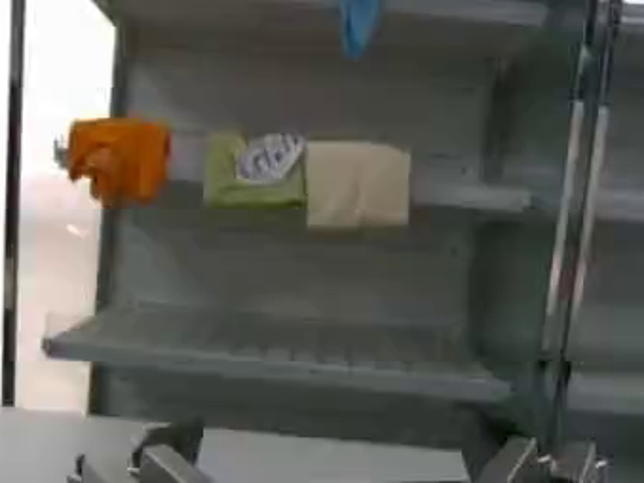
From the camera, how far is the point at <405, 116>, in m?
1.549 m.
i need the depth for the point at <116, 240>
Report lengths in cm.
152.1 cm.
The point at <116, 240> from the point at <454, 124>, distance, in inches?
34.5 in.
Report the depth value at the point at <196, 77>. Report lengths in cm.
154.0 cm.
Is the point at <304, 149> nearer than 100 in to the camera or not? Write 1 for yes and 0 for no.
1
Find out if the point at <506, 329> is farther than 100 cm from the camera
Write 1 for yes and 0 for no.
1
